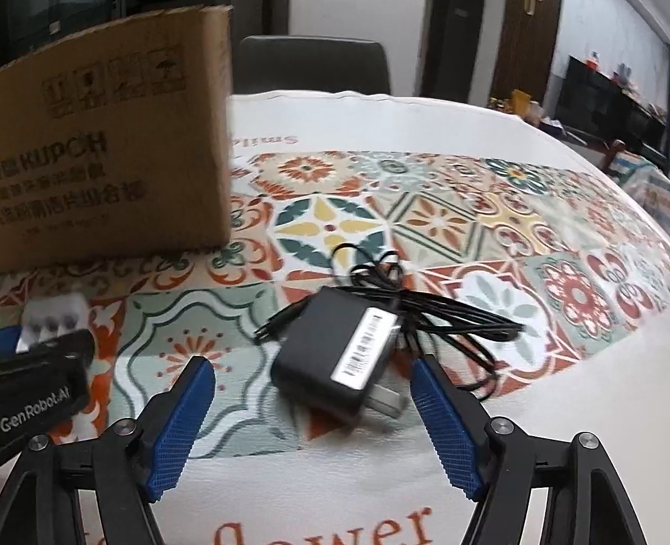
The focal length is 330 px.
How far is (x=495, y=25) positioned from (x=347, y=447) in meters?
2.926

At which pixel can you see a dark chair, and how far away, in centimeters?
[314, 63], 65.1 centimeters

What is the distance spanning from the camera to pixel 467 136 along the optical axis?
0.445 meters

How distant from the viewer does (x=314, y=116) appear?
16.83 inches

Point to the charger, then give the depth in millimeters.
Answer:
[53,320], 128 millimeters

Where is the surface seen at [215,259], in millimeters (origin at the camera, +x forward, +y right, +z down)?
(201, -76, -8)

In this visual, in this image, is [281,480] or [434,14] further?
[434,14]

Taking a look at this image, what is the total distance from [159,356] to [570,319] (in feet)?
0.856

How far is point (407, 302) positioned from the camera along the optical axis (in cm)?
15.1

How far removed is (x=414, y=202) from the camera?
273mm

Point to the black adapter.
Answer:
(332, 360)

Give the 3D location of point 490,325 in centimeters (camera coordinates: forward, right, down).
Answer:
(13.0, 6.8, 2.3)

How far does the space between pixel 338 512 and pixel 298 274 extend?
13.3 cm

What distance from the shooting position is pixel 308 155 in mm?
325

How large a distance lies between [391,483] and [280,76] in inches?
30.40

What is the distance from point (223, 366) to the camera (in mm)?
146

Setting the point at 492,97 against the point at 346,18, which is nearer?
the point at 346,18

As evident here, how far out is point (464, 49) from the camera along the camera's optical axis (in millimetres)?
2331

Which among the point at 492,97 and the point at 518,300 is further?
the point at 492,97

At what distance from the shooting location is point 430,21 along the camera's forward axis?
260.8cm
